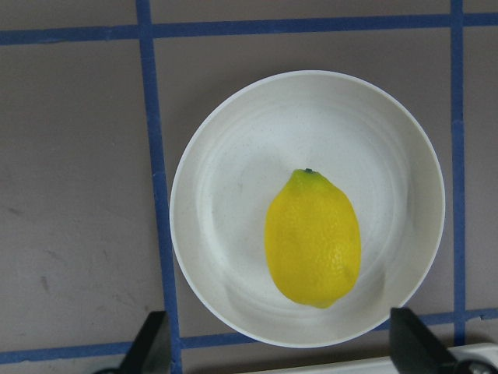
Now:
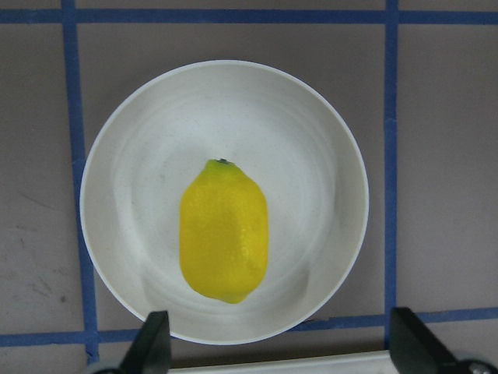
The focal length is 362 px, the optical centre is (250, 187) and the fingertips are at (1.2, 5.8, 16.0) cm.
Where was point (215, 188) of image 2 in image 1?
[310, 199]
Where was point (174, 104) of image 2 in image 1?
[251, 114]
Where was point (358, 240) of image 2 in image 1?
[435, 242]
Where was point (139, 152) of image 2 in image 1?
[218, 162]
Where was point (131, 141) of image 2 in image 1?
[211, 152]
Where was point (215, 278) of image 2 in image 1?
[313, 286]
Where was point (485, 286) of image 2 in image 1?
out of view
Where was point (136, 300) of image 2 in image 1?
[222, 307]
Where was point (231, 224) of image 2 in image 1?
[330, 234]
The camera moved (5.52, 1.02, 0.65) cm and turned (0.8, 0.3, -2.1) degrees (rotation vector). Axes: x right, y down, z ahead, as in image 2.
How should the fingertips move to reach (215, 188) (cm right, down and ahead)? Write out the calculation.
Match in image 1: (310, 199)
Lens distortion: small
Without the rotation = (310, 199) rotated by (-0.8, -0.3, 2.1) degrees = (308, 206)
Disparity in x = 308 - 215 = 93 px
Pixels from centre = 308 - 250 = 58 px
Depth = (focal length * move right - pixels from centre * move ahead) / disparity = (362 * 5.52 - 58 * 0.65) / 93 = (1998.24 - 37.7) / 93 = 1960.54 / 93 = 21.1 cm
Right of the camera = (x - centre x) * depth / focal length = (215 - 250) * 21.1 / 362 = -2.0 cm
Down from the camera = (y - centre y) * depth / focal length = (188 - 187) * 21.1 / 362 = 0.1 cm
Offset = (right, down, depth) - fingertips = (-2.0, 0.1, 21.1) - (1.2, 5.8, 16.0) = (-3.2, -5.7, 5.1) cm
Between the fingers? no
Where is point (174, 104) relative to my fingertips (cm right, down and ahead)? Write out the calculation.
Match in image 1: (251, 114)
Lens distortion: small
Without the rotation = (251, 114) rotated by (-0.8, -0.3, 2.1) degrees = (252, 119)
Disparity in x = 252 - 174 = 78 px
Pixels from centre = 252 - 250 = 2 px
Depth = (focal length * move right - pixels from centre * move ahead) / disparity = (362 * 5.52 - 2 * 0.65) / 78 = (1998.24 - 1.3) / 78 = 1996.94 / 78 = 25.6 cm
Right of the camera = (x - centre x) * depth / focal length = (174 - 250) * 25.6 / 362 = -5.4 cm
Down from the camera = (y - centre y) * depth / focal length = (104 - 187) * 25.6 / 362 = -5.9 cm
Offset = (right, down, depth) - fingertips = (-5.4, -5.9, 25.6) - (1.2, 5.8, 16.0) = (-6.6, -11.7, 9.6) cm
Between the fingers? no
